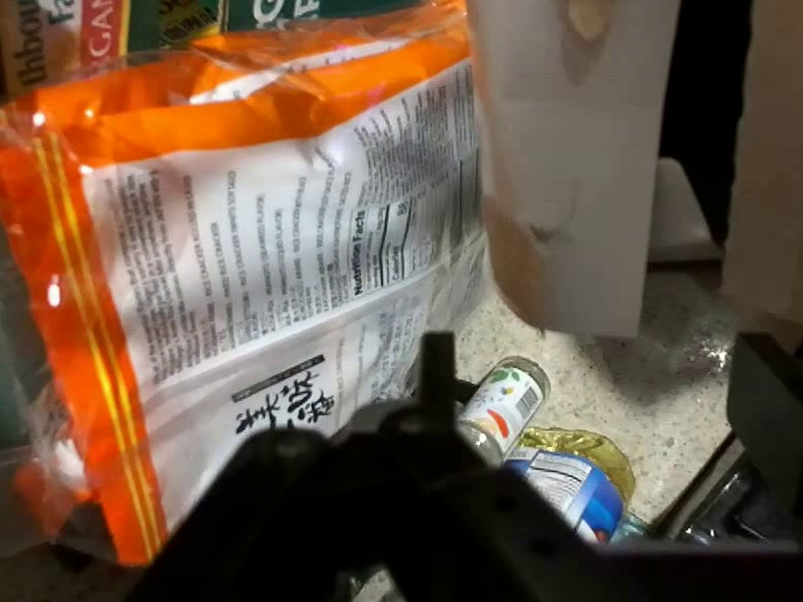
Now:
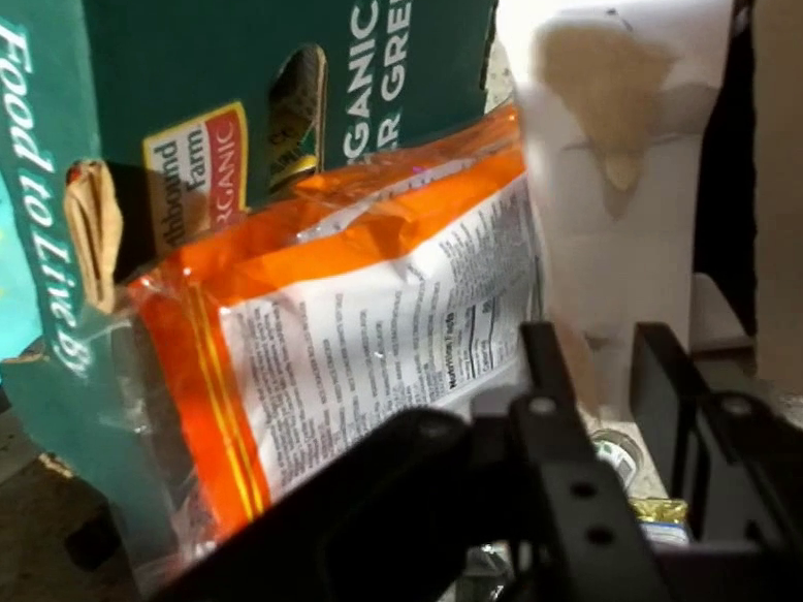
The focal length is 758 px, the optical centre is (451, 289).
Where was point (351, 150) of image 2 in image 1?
[262, 13]
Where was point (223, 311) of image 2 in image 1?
[86, 172]
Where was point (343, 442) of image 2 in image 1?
[229, 341]
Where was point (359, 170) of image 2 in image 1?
[269, 36]
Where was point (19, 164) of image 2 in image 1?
out of view
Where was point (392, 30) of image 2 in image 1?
out of view
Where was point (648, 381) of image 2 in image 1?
on the gripper
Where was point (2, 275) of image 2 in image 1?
out of view
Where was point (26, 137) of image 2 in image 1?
out of view
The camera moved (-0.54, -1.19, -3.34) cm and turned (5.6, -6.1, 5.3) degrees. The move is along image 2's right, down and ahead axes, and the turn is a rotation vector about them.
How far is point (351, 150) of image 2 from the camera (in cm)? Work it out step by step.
Same point in image 1: (262, 13)
Lens distortion: small
Without the rotation = (262, 13) rotated by (-5.6, 6.1, -5.3) degrees = (330, 113)
Shift in y = 113 − 150 = -37 px
Pixels from centre = 113 − 289 = -176 px
Depth = (focal length × move down − pixels from centre × move ahead) / shift = (758 × (-1.19) − (-176) × (-3.34)) / (-37) = (-902.02 − 587.84) / (-37) = -1489.86 / (-37) = 40.3 cm
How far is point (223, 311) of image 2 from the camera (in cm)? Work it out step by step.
Same point in image 1: (86, 172)
Lens distortion: small
Without the rotation = (86, 172) rotated by (-5.6, 6.1, -5.3) degrees = (178, 279)
Shift in x = 178 − 223 = -45 px
Pixels from centre = 178 − 451 = -273 px
Depth = (focal length × move right − pixels from centre × move ahead) / shift = (758 × (-0.54) − (-273) × (-3.34)) / (-45) = (-409.32 − 911.82) / (-45) = -1321.14 / (-45) = 29.4 cm
